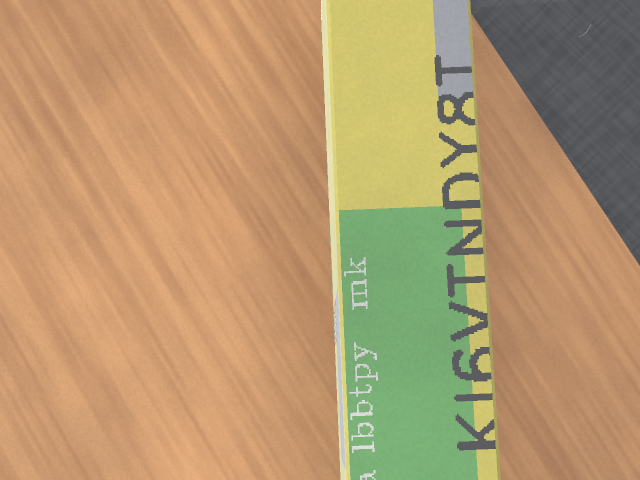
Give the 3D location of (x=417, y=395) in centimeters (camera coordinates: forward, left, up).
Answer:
(23.4, -2.2, -3.5)

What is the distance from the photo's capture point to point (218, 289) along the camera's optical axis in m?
0.33

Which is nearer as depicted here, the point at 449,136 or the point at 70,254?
the point at 449,136

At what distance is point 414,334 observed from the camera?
0.24 m

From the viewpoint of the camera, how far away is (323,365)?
0.33 meters

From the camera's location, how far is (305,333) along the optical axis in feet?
1.08

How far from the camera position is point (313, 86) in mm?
340

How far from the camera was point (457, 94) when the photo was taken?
0.802 feet

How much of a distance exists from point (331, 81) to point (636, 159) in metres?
0.14

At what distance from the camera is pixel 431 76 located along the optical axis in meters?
0.24

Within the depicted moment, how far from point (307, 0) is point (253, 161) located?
57 millimetres

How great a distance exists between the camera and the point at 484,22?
345 millimetres

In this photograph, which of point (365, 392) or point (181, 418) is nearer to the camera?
point (365, 392)

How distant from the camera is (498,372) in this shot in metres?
0.33

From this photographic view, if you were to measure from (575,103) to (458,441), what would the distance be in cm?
15.0

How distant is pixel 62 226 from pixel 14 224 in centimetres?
1.5

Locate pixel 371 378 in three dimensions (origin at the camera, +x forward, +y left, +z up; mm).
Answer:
(235, -12, -31)

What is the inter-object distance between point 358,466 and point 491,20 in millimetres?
174

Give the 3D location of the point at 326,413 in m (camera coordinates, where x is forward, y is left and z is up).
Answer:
(0.324, -0.002, -0.054)

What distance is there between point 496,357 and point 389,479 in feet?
0.34
